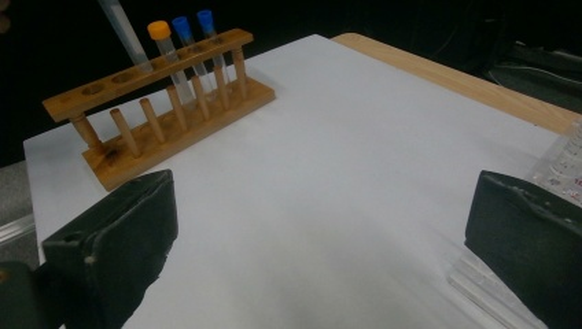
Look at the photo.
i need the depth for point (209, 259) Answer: about 25.1 centimetres
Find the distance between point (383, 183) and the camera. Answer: about 29.9 centimetres
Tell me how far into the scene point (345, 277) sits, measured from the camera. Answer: about 23.2 centimetres
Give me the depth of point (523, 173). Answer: about 29.4 centimetres
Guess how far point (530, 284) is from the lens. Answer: about 6.9 centimetres
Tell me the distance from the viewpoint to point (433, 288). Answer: about 22.1 centimetres
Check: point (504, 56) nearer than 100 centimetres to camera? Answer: no
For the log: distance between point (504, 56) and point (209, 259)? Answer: about 198.1 centimetres
